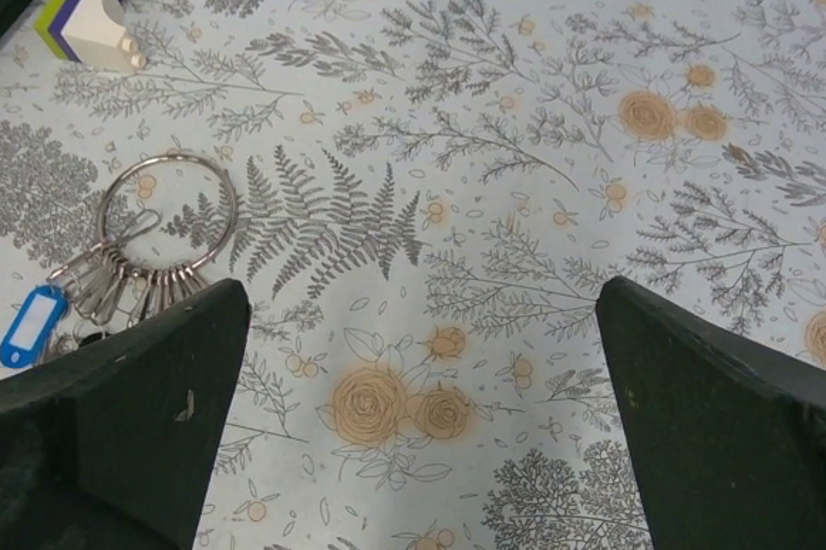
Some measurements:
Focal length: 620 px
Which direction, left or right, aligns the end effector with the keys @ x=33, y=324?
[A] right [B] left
B
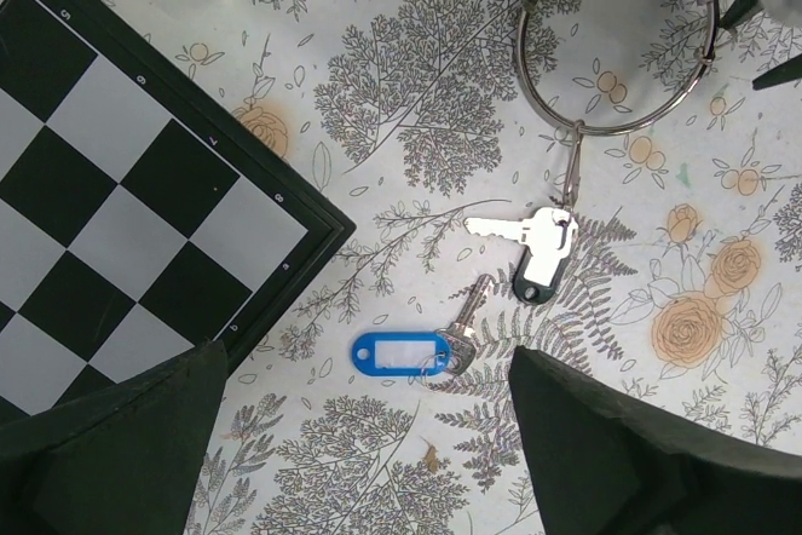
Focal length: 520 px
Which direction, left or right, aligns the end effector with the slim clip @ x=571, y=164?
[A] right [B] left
A
